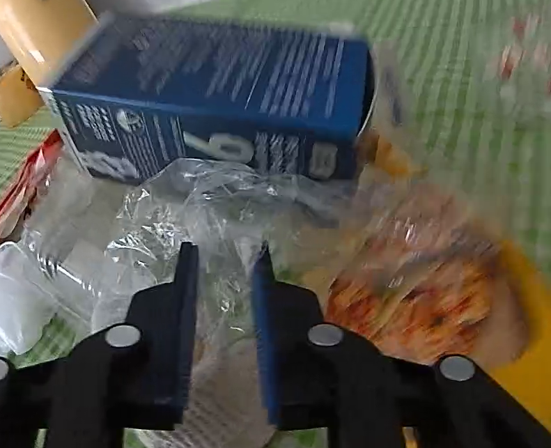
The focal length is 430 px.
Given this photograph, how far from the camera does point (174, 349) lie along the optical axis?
82 mm

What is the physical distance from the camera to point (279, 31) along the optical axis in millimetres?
172

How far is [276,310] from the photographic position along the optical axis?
0.096m

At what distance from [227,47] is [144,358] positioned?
133mm

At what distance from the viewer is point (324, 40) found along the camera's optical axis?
16.9cm

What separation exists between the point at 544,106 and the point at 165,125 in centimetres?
20.5

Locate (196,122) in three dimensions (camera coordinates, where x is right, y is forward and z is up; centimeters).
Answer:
(-2.9, 15.2, 3.7)

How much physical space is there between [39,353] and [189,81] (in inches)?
8.10

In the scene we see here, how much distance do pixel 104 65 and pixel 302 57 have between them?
0.275ft

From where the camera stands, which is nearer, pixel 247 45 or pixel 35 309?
pixel 247 45

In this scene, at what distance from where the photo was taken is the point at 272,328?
0.294ft

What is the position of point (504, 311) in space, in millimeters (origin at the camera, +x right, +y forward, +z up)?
(79, 131, -33)

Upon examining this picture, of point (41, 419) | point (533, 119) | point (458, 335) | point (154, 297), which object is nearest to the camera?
point (41, 419)

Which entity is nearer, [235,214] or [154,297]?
[154,297]

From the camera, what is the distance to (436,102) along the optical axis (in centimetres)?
26.3

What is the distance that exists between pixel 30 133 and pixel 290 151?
0.539 meters

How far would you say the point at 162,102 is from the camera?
0.150m

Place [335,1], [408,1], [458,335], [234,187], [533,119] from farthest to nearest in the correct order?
[335,1] > [408,1] > [533,119] > [234,187] > [458,335]

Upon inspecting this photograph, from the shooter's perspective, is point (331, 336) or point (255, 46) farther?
point (255, 46)

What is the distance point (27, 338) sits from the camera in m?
0.225

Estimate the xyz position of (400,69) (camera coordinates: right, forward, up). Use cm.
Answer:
(9.8, 30.1, 11.3)

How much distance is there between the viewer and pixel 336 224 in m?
0.155

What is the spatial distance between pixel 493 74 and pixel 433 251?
0.114 m
